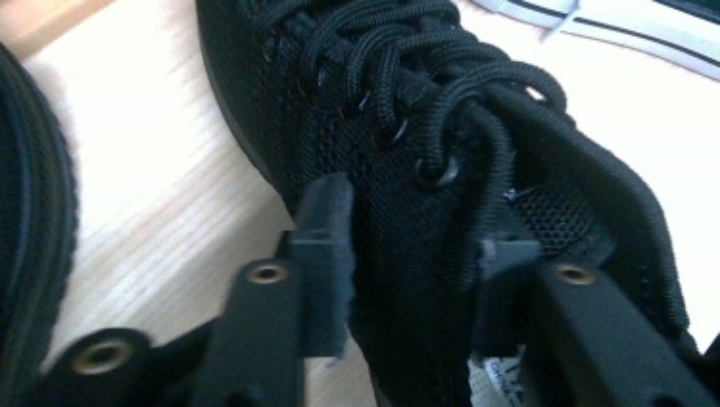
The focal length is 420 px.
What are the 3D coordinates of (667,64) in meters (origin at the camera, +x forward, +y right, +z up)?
(0.210, 0.157, 0.071)

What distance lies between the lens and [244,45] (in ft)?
0.438

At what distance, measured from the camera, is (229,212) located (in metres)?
0.179

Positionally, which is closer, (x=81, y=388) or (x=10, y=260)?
(x=81, y=388)

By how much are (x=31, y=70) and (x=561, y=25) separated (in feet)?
0.830

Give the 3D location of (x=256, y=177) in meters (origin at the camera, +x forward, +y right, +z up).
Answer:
(0.183, -0.046, 0.012)

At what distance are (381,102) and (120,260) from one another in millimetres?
139

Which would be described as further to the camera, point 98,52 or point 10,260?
point 98,52

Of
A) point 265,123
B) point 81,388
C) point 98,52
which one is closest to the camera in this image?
point 81,388

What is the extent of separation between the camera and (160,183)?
0.180 meters

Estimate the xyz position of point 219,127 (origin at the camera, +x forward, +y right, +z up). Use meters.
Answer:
(0.187, -0.064, 0.035)

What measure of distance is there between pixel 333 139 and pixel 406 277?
3.8 centimetres

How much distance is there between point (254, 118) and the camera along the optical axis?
0.469 ft

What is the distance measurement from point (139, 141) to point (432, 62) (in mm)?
144

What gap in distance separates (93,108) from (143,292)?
88 mm

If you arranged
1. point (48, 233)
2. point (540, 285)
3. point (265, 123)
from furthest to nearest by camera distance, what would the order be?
point (48, 233) > point (265, 123) > point (540, 285)

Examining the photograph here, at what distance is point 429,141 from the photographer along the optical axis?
85 millimetres

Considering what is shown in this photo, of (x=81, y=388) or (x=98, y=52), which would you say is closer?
(x=81, y=388)

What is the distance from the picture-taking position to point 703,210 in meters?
0.191

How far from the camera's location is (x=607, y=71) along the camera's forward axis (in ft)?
0.676

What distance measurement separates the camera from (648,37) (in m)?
0.201

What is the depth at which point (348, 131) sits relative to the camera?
0.099 m
